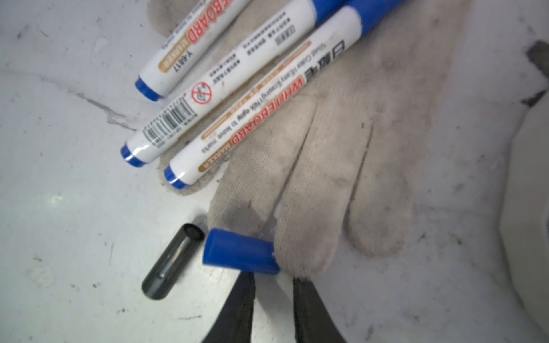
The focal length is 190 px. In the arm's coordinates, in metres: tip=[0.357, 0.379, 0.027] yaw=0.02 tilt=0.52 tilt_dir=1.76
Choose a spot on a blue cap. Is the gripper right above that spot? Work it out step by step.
Blue cap: pixel (231, 250)
Going straight down, the gripper lands at: (269, 275)
Gap right in the image ≈ -0.014 m
Gap up in the image ≈ 0.017 m
Image right, in the arm's axes = (cos(yaw), sin(yaw)) = (cos(0.02), sin(0.02)) = (1.000, 0.020)
Image up, in the arm's axes = (-sin(yaw), cos(yaw)) = (-0.020, 1.000)
Move = gap right × image right + gap up × image up = -0.014 × (1.000, 0.020) + 0.017 × (-0.020, 1.000) = (-0.014, 0.017) m
Goal = tip + move = (0.357, 0.379) + (-0.014, 0.017) = (0.343, 0.396) m
Distance to move = √((-0.014)² + 0.017²) = 0.022 m
Lined up (within 0.02 m)? 0.022 ≥ 0.02, so no
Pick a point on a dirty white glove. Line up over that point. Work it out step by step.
Dirty white glove: pixel (332, 157)
Going straight down, the gripper lands at: (269, 275)
Gap right in the image ≈ 0.030 m
Gap up in the image ≈ 0.053 m
Image right, in the arm's axes = (cos(yaw), sin(yaw)) = (cos(0.02), sin(0.02)) = (1.000, 0.020)
Image up, in the arm's axes = (-sin(yaw), cos(yaw)) = (-0.020, 1.000)
Move = gap right × image right + gap up × image up = 0.030 × (1.000, 0.020) + 0.053 × (-0.020, 1.000) = (0.029, 0.054) m
Goal = tip + move = (0.357, 0.379) + (0.029, 0.054) = (0.386, 0.433) m
Distance to move = √(0.029² + 0.054²) = 0.061 m
Lined up before moving (within 0.02 m)? 0.061 ≥ 0.02, so no
